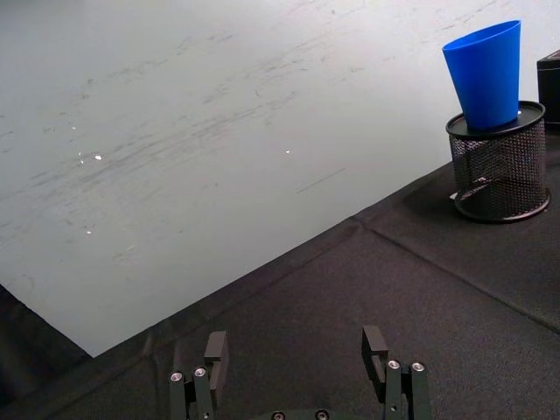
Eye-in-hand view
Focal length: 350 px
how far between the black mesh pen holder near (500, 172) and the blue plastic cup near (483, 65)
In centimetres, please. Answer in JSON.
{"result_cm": 10.4}

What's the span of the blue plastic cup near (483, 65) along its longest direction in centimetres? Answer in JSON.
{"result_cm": 9.4}

